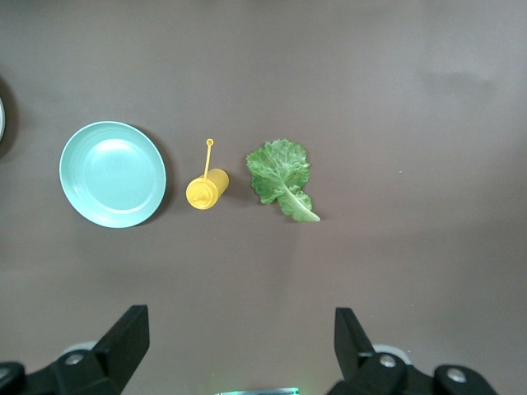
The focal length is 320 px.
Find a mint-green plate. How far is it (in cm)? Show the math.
Pixel: (112, 172)
Edges: (73, 135), (152, 213)
Span in pixels = √((152 - 73)² + (213 - 135)²) = 111 px
Real span ≈ 20.0 cm
Distance = focal length × real span / span in pixels = 320 × 20.0 / 111 = 57.7 cm
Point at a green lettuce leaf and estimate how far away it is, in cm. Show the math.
Pixel: (278, 168)
Edges: (273, 140), (288, 215)
Span in pixels = √((288 - 273)² + (215 - 140)²) = 76 px
Real span ≈ 14.1 cm
Distance = focal length × real span / span in pixels = 320 × 14.1 / 76 = 59.4 cm
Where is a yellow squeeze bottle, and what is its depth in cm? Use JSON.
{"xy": [206, 189], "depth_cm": 46.3}
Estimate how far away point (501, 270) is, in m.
0.643
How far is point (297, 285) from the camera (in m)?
0.653
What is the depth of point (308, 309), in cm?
66.3
